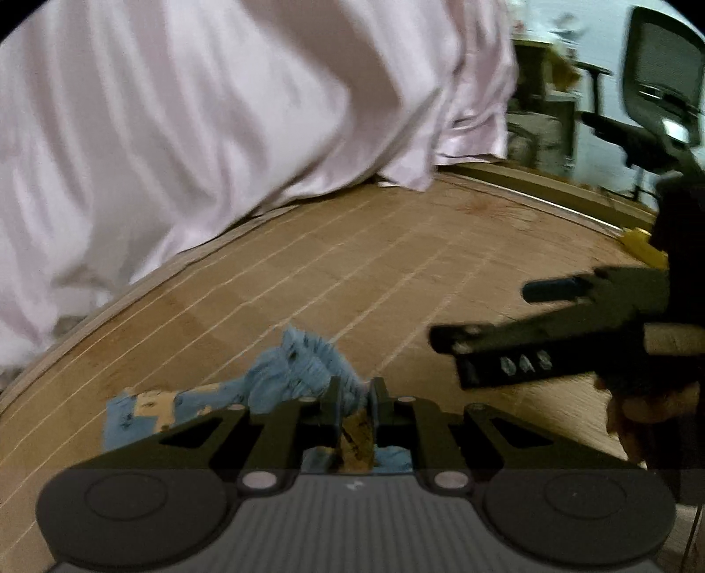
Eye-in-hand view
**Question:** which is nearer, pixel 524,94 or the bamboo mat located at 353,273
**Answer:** The bamboo mat located at 353,273

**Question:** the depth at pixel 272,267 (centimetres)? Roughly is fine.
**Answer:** About 44 cm

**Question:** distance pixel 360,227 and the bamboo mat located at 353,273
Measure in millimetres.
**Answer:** About 123 mm

